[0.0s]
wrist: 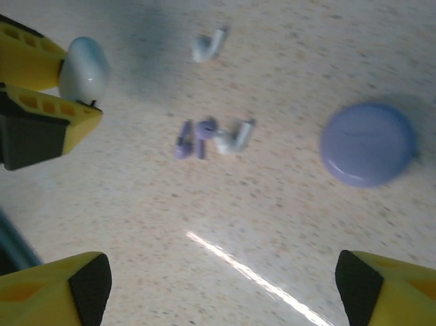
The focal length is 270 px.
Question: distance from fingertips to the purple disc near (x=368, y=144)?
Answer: Approx. 106 millimeters.

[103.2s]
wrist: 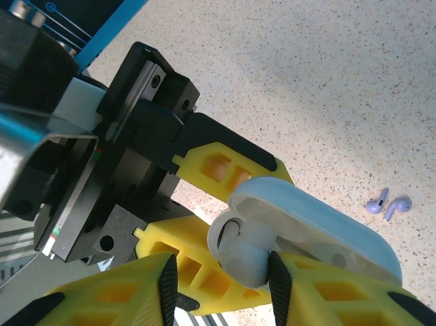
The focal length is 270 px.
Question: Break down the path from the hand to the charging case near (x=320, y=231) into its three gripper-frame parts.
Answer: 29 millimeters right / 19 millimeters up / 5 millimeters back.

